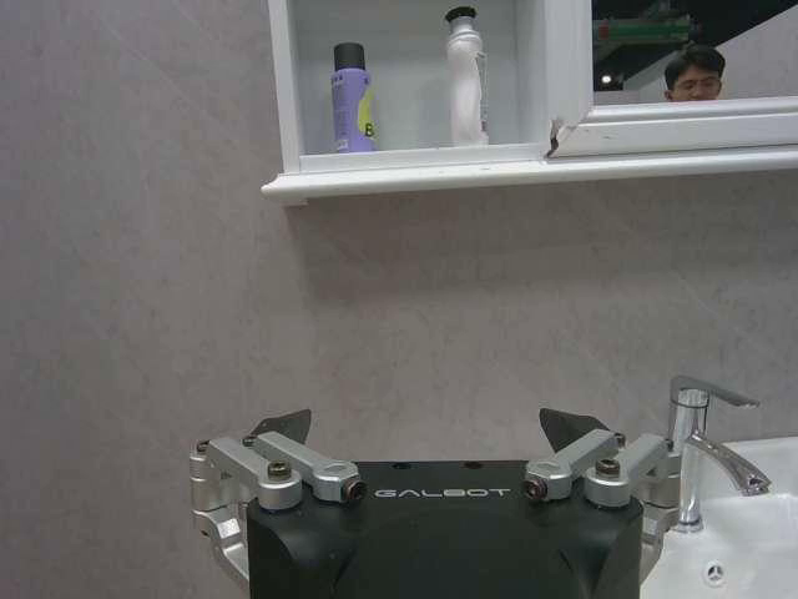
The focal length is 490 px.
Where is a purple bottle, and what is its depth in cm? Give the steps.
Pixel: (353, 94)
Edge pixels: (349, 42), (356, 151)
Span in pixels = sqrt((356 - 349)**2 + (151 - 42)**2) = 109 px
Actual span ~ 11.5 cm
Depth = focal length * actual span / span in pixels = 490 * 11.5 / 109 = 51.7 cm
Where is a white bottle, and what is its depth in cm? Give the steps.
Pixel: (464, 49)
Edge pixels: (452, 76), (485, 74)
Span in pixels = sqrt((485 - 452)**2 + (76 - 74)**2) = 33 px
Actual span ~ 3.5 cm
Depth = focal length * actual span / span in pixels = 490 * 3.5 / 33 = 52.0 cm
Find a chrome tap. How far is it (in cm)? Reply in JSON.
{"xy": [691, 393], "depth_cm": 56.5}
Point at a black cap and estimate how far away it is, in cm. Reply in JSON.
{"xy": [350, 55], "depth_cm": 51.7}
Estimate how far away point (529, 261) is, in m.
0.623
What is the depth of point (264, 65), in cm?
57.4
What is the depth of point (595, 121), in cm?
49.7
